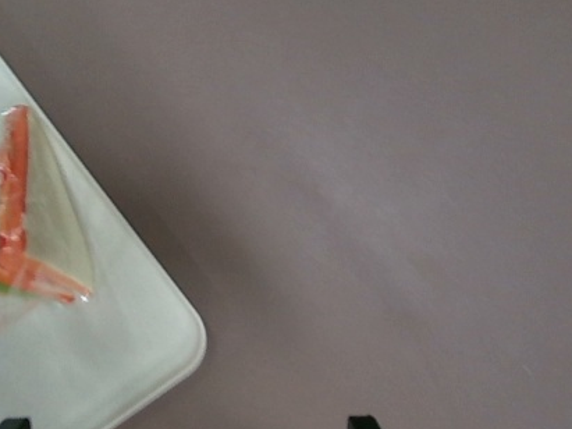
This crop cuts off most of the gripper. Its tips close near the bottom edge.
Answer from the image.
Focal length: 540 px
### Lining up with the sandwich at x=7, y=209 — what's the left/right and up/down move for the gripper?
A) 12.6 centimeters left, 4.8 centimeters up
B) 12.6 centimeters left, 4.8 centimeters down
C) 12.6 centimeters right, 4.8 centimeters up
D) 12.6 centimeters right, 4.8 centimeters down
A

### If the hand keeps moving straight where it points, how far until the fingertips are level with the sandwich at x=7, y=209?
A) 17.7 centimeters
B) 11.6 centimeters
A

